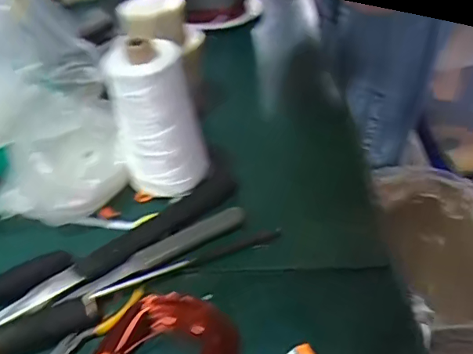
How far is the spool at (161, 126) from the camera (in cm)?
49.8
